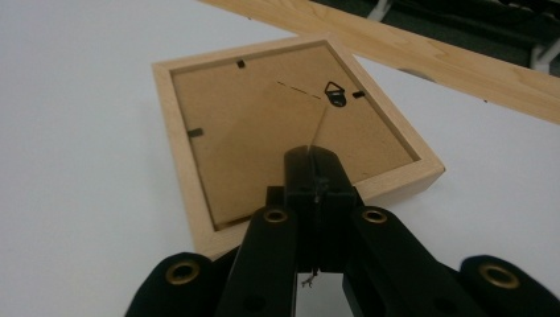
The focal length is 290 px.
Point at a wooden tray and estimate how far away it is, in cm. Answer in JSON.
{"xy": [247, 107], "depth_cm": 15.5}
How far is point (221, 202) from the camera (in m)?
0.119
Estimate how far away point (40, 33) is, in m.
0.224
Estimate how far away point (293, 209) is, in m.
0.078
